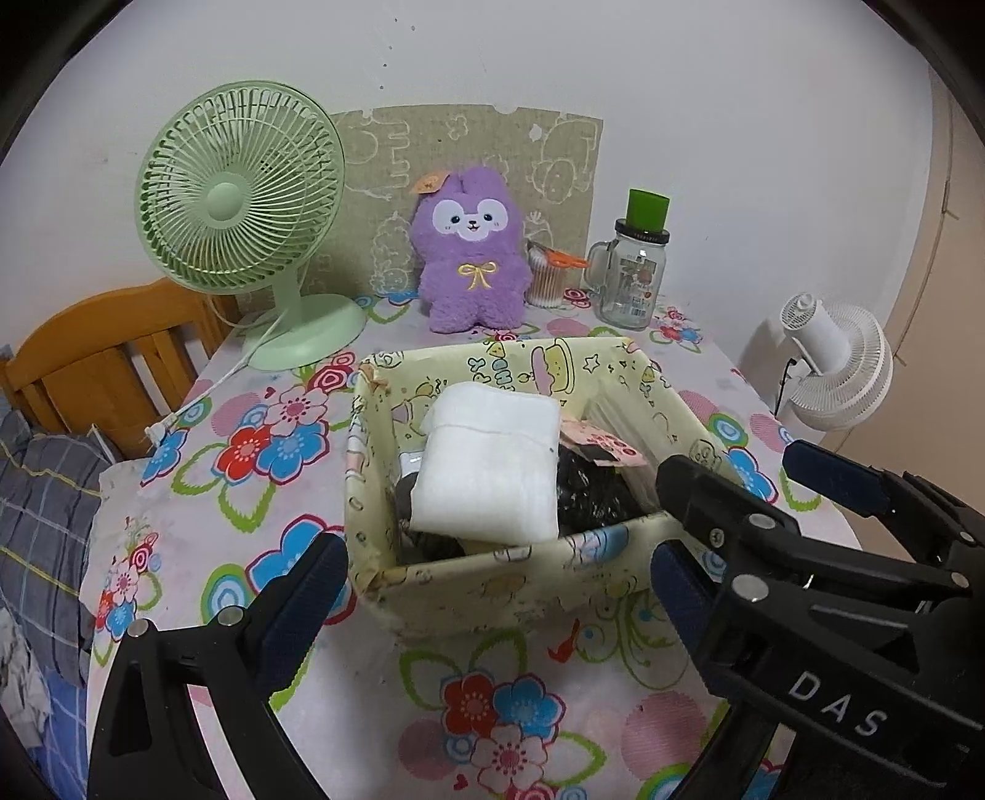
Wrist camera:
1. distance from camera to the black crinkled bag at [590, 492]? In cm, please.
21.6 cm
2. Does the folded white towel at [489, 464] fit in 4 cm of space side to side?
no
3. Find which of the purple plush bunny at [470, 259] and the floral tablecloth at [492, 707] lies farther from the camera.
the purple plush bunny
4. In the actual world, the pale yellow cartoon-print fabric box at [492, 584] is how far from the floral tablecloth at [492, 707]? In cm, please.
9.5 cm
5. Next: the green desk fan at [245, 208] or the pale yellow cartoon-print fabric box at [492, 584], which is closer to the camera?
the pale yellow cartoon-print fabric box
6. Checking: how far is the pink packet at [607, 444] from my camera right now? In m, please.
0.228 m
